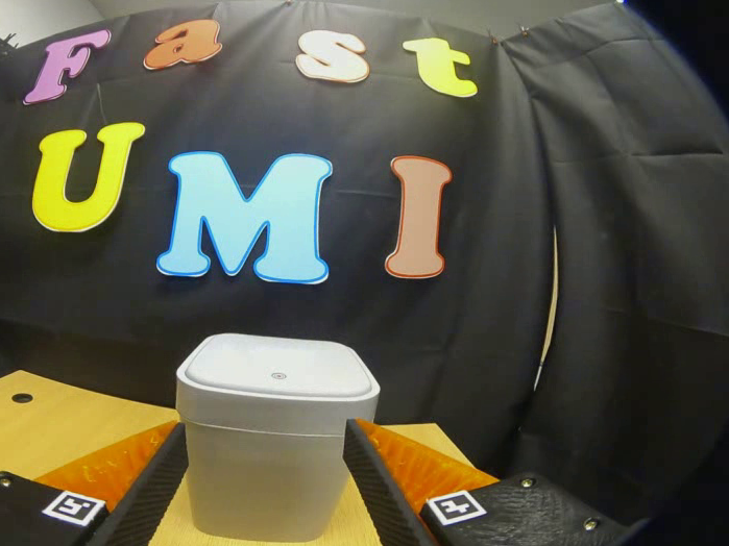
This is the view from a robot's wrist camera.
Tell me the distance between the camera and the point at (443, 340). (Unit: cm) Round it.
77
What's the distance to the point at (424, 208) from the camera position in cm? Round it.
72
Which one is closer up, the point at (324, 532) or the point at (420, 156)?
point at (324, 532)
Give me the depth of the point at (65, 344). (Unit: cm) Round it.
52
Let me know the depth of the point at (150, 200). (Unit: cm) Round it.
56
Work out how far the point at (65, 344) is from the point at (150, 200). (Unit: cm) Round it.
45
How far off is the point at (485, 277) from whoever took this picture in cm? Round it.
77
